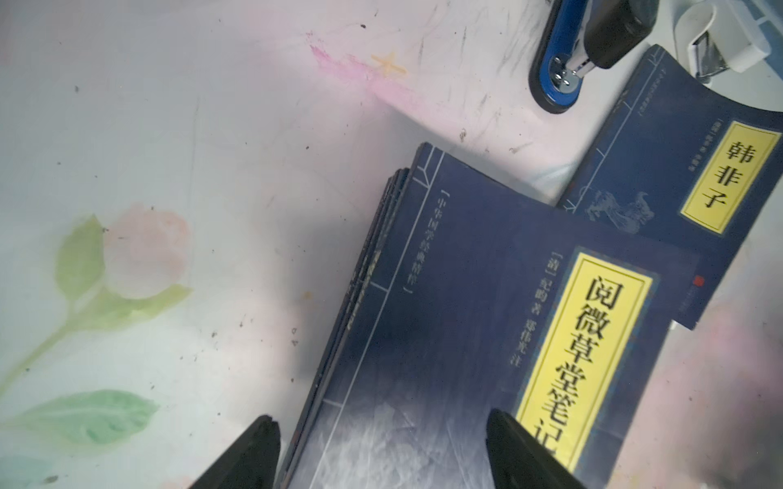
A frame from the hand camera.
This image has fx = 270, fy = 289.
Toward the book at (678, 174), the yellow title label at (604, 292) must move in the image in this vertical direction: up.
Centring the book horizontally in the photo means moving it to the left.
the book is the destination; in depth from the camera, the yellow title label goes farther
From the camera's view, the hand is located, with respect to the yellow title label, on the left.
